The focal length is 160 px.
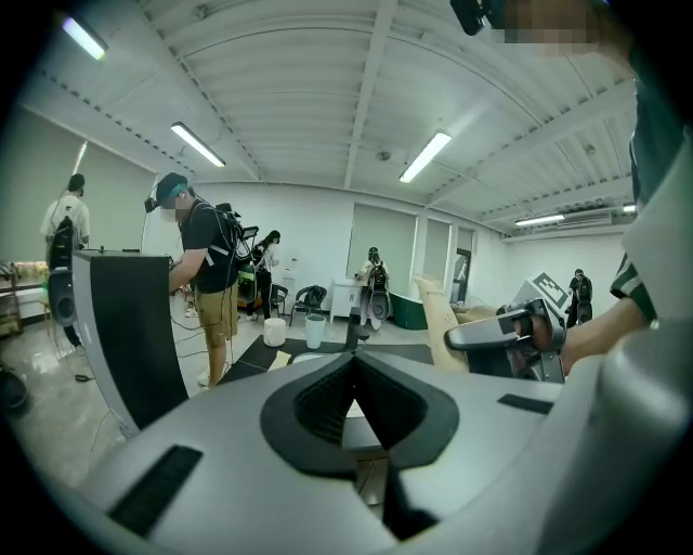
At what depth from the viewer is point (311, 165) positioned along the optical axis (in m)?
2.73

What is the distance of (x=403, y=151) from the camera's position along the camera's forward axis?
6.690 ft

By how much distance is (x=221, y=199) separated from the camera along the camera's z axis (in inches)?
118.13

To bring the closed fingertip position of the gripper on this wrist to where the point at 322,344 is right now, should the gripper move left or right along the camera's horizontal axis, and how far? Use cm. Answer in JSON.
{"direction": "left", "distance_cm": 12.1}

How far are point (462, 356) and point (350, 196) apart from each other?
3.73m

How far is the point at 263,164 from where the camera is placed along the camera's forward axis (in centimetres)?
268.6

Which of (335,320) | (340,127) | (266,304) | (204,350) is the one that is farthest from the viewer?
(335,320)

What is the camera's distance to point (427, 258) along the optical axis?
3763 mm

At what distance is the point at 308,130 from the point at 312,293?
2.52m

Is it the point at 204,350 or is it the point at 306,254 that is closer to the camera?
the point at 204,350

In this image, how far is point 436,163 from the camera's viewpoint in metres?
1.91

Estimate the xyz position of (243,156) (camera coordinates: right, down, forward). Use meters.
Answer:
(-1.833, -2.061, 2.194)

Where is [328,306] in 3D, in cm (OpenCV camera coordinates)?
(-41.8, 67.5, 343.6)

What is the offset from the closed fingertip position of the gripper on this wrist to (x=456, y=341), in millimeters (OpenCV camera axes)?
(100, 14, 30)

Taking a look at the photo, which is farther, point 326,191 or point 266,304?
point 326,191

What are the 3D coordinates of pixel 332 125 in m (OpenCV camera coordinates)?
(-0.200, -1.956, 1.694)

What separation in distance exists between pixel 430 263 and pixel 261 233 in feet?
12.95

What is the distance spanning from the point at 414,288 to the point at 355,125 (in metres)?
3.33

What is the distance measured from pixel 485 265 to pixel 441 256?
154.7 cm

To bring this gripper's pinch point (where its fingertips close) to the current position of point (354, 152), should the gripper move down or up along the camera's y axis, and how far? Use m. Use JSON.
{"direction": "up", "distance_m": 1.814}

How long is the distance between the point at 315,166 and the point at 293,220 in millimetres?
1173

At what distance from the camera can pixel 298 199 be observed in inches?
128.00

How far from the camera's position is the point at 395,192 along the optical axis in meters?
3.27

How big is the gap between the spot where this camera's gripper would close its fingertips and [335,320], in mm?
3164

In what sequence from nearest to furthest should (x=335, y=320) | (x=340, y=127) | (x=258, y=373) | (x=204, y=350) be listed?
(x=258, y=373) → (x=204, y=350) → (x=340, y=127) → (x=335, y=320)

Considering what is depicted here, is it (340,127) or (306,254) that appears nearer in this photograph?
(340,127)

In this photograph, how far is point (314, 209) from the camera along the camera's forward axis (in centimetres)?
330.8
